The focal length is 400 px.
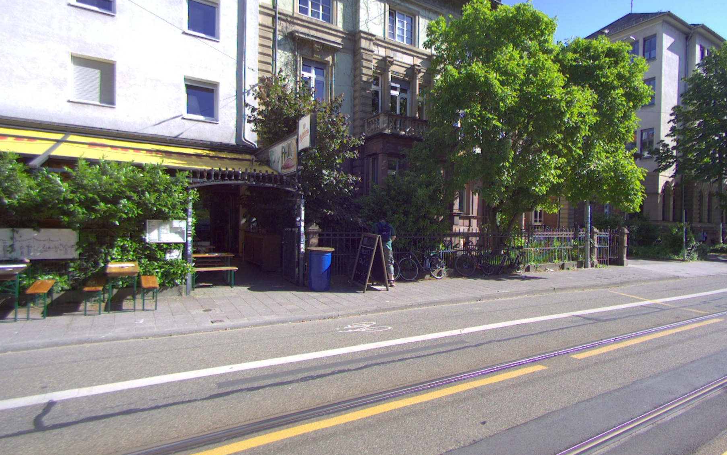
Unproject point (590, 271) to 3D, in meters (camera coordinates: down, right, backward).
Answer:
(1.56, 8.38, -14.50)

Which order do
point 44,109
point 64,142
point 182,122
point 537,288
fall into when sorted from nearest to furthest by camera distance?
point 64,142 < point 537,288 < point 44,109 < point 182,122

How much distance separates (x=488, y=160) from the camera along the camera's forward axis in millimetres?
11718

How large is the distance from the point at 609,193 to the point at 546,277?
4.05 metres

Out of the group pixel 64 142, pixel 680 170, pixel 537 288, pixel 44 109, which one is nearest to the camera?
pixel 64 142

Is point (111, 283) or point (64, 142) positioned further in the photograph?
point (64, 142)

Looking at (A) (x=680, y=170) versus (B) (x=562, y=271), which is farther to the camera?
(A) (x=680, y=170)

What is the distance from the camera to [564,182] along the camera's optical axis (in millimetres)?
15193

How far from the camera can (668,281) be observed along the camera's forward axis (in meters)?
13.2

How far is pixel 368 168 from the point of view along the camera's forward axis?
17050 millimetres

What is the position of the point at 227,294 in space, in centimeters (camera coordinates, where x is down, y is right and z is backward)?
(138, -292, -853)

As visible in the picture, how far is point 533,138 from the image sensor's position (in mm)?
14187

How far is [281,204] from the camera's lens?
11.1 m

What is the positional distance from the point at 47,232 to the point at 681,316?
11656 millimetres

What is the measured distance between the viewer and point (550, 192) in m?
13.9

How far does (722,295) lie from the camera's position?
9.78 m

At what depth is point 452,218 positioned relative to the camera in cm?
1828

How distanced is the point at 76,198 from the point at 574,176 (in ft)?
47.3

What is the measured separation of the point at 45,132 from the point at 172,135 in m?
3.68

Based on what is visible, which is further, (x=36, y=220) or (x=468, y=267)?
(x=468, y=267)

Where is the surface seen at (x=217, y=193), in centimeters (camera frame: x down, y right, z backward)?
(-151, -669, -1816)

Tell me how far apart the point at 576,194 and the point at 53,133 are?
15.8 metres

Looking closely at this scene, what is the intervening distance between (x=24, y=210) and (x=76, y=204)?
1.02 metres
